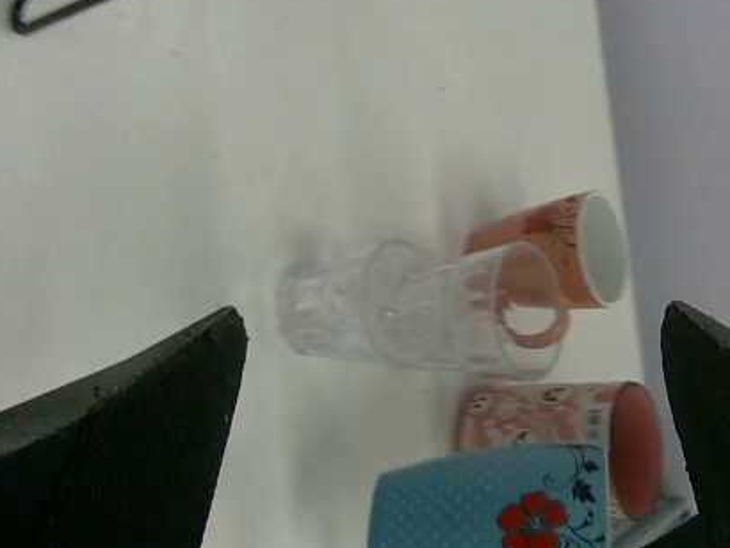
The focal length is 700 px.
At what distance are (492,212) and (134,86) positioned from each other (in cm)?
30.3

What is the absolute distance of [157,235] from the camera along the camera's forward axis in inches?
13.28

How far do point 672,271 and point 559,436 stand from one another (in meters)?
0.461

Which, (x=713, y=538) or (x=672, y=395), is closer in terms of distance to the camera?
(x=713, y=538)

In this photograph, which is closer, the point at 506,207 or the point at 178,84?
the point at 178,84

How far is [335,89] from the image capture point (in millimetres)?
435

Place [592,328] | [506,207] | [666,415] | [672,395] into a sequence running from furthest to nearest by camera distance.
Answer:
1. [666,415]
2. [592,328]
3. [506,207]
4. [672,395]

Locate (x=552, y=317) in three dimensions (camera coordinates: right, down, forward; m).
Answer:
(0.123, 0.028, 0.445)

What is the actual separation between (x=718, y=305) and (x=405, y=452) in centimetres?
50.0

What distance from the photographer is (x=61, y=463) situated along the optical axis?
0.089 meters

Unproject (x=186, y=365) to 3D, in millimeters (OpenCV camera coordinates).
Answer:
(-30, 15, 125)

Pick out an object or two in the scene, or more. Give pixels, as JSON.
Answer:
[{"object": "clear glasses", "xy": [412, 310]}]

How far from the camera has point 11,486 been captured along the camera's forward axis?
8.0 centimetres

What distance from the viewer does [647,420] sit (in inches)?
17.05

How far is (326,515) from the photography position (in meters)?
0.392

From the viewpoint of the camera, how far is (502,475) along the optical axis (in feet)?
0.968

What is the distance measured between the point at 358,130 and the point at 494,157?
161 mm

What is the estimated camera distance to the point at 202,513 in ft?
0.437
